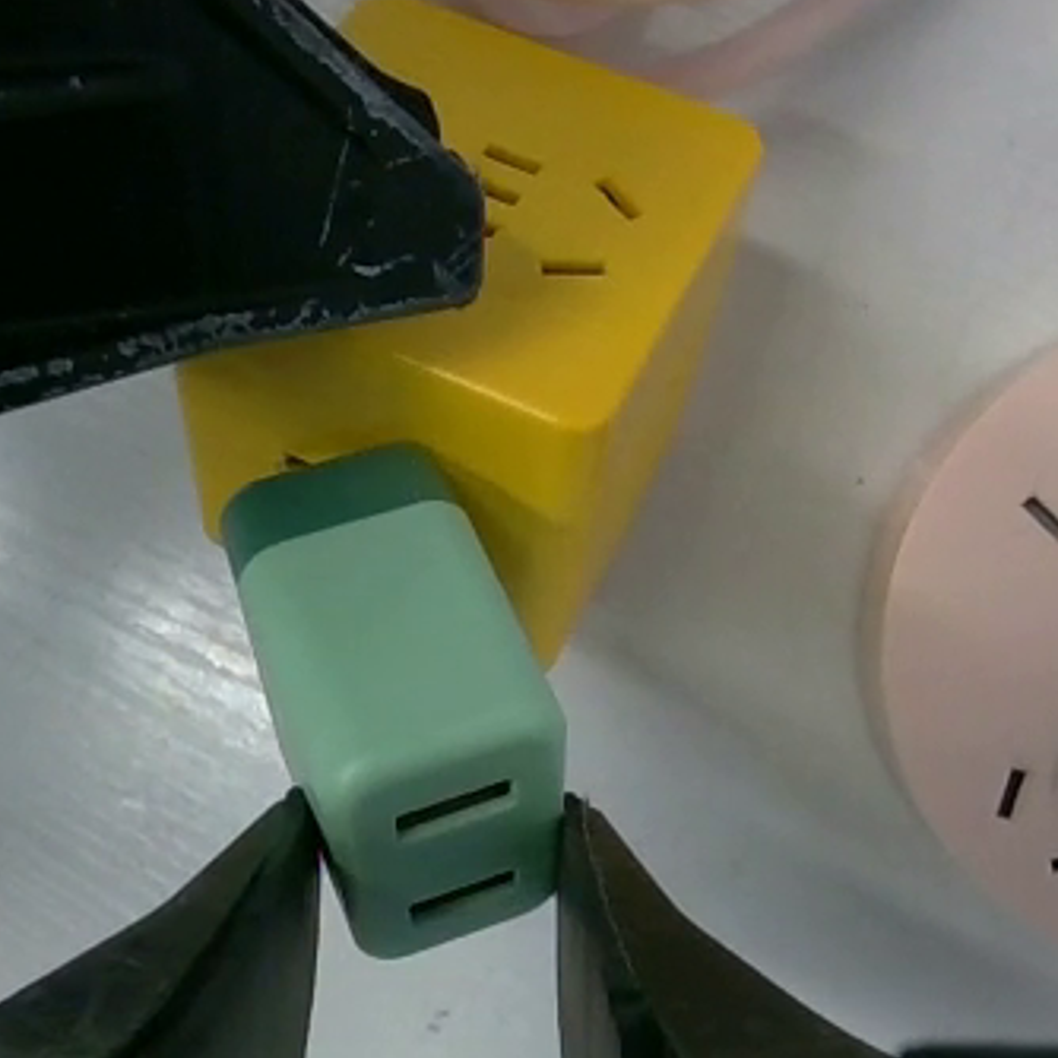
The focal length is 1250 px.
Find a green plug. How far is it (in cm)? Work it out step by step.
Position in the image: (403, 685)
Opposite edges: (280, 739), (530, 648)
Size in the image = √((530 - 280)² + (739 - 648)²) = 266 px
True size ≈ 2.8 cm
Depth = focal length · true size / size in the image = 1250 · 2.8 / 266 = 13.2 cm
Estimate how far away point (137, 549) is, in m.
0.233
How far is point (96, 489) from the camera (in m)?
0.233
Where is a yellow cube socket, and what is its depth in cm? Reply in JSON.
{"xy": [552, 274], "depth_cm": 14.3}
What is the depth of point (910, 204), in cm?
19.9
